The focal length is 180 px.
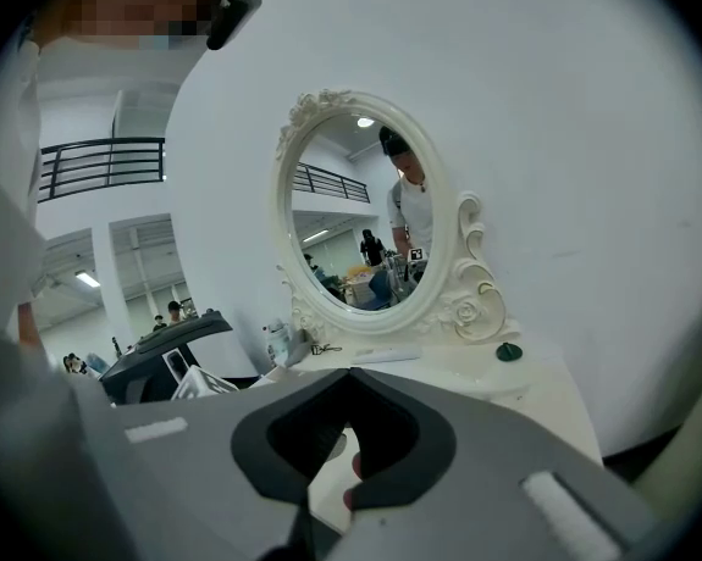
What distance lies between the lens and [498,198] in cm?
28.0

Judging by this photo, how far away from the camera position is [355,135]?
0.406 m

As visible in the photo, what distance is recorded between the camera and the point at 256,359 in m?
1.043

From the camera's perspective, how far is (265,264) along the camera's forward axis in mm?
689

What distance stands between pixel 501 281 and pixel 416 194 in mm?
258

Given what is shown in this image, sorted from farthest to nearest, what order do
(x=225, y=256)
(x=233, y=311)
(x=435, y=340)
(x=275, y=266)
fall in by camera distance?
(x=233, y=311)
(x=225, y=256)
(x=275, y=266)
(x=435, y=340)

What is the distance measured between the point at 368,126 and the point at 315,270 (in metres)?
0.450

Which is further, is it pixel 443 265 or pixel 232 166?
pixel 232 166

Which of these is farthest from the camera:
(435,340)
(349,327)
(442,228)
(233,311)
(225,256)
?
(233,311)

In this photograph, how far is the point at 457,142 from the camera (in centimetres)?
28.4

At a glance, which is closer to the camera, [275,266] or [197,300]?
[275,266]

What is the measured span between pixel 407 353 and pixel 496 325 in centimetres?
21.4

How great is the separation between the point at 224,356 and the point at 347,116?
3.423 ft

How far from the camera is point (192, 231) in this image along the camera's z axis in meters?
1.162

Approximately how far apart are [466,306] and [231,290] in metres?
1.106

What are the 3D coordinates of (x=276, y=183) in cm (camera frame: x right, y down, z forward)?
(-24.3, -31.7, 54.1)

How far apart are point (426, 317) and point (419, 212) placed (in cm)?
24.7

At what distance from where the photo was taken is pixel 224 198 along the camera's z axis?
76.2cm

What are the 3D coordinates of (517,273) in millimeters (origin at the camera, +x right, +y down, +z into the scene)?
(332, -14, 297)

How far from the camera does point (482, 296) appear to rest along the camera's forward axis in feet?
1.116

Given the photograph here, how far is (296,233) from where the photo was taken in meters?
0.615

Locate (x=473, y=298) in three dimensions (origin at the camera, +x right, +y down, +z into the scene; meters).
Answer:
(0.260, 0.037, 0.352)

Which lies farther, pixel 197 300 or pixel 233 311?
pixel 197 300
